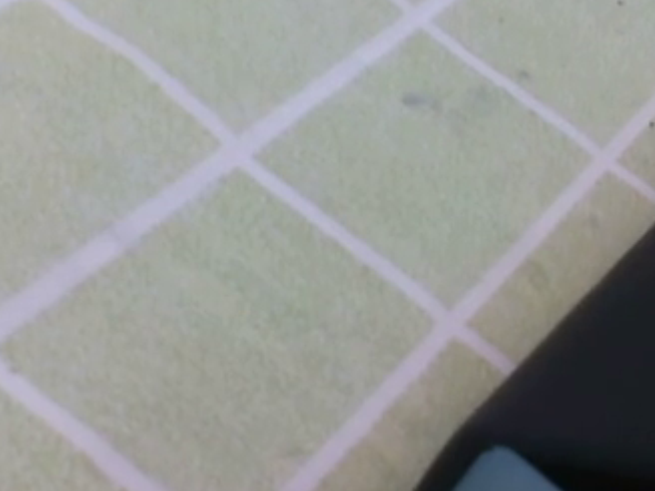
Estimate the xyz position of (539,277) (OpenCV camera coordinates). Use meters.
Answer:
(0.031, 0.005, 0.176)

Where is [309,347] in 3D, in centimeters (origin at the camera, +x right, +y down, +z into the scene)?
(-0.2, 1.3, 15.8)

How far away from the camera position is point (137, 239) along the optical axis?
0.530ft

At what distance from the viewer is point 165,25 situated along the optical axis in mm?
186

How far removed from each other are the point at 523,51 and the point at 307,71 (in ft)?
0.134

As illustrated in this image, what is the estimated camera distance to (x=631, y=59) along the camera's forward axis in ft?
0.697

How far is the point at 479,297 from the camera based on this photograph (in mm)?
171

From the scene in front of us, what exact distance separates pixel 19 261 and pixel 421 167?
2.41 inches

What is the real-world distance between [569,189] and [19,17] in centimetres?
8.6

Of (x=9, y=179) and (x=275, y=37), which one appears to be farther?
(x=275, y=37)

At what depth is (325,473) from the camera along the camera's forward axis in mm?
148

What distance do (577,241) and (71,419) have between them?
0.081m

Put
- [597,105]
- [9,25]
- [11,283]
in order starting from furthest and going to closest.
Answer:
[597,105] > [9,25] > [11,283]

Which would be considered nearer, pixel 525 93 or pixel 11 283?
pixel 11 283

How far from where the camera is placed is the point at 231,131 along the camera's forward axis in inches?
6.97

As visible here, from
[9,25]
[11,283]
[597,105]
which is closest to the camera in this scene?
[11,283]

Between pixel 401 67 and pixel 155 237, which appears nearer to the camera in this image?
pixel 155 237

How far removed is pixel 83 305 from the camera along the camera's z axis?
0.504ft

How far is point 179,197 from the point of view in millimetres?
167

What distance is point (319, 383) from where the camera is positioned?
0.155 metres

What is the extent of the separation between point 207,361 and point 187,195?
0.026 metres

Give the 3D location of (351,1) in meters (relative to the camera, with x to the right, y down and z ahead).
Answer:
(0.004, -0.040, 0.201)
